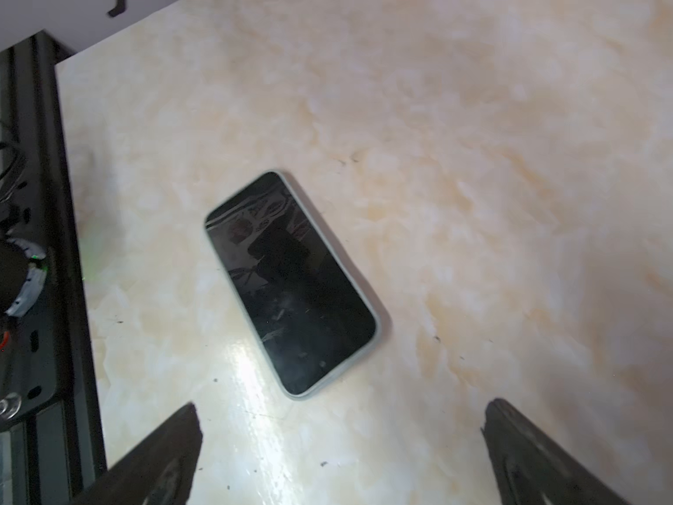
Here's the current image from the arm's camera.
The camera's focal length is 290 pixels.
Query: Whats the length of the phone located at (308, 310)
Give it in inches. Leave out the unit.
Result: 5.8
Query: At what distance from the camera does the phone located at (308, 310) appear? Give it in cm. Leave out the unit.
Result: 19.5
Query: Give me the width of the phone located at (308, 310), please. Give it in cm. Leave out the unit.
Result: 7.3
